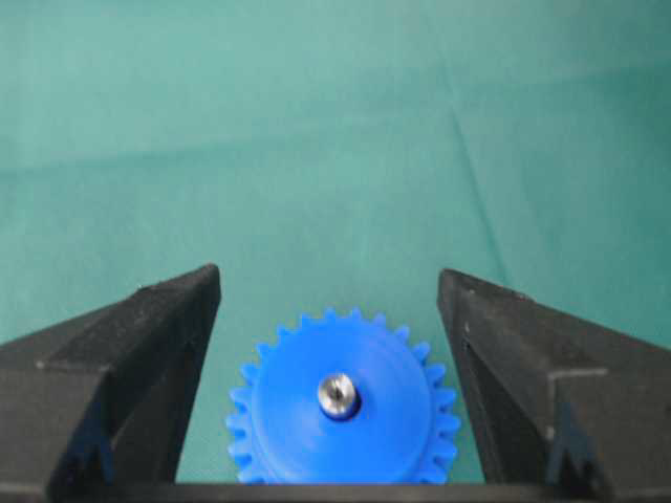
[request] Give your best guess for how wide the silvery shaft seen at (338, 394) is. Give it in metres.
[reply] 0.013 m.
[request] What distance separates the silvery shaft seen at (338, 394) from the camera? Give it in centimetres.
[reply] 21.7 cm.
